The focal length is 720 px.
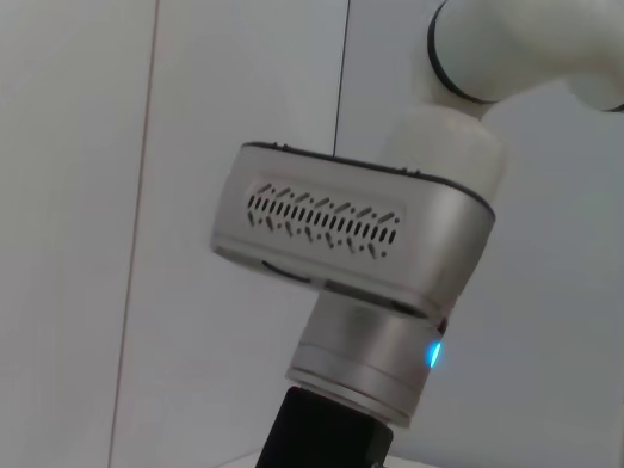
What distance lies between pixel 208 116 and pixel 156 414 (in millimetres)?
312

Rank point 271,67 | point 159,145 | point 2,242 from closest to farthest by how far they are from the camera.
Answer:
point 2,242
point 159,145
point 271,67

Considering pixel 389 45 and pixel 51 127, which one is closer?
pixel 51 127

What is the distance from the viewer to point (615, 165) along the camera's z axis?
896mm

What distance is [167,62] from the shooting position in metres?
0.701

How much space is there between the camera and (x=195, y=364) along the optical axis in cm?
78.1

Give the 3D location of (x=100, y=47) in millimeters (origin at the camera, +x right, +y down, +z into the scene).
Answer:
(-181, -160, 623)

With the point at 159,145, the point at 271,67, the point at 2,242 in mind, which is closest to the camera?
the point at 2,242

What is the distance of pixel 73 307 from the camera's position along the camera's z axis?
61.9 centimetres

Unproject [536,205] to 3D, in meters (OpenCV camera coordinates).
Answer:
(0.282, -0.035, 0.924)

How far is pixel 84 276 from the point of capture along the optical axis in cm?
62.7

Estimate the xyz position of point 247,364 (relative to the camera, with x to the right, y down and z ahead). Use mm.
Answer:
(-78, 158, 874)

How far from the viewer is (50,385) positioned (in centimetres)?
60.6

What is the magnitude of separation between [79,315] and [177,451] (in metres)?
0.222

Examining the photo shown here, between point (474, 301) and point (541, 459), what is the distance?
207 millimetres

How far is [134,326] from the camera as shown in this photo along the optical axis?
690 millimetres

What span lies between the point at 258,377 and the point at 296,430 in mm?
533

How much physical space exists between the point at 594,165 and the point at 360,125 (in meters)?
0.304

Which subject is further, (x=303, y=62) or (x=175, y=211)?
(x=303, y=62)

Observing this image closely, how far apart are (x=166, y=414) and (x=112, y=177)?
0.847ft

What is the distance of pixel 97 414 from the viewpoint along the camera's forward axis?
2.157ft

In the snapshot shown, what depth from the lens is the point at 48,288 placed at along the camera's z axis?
0.593 m

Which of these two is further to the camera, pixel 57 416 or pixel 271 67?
pixel 271 67
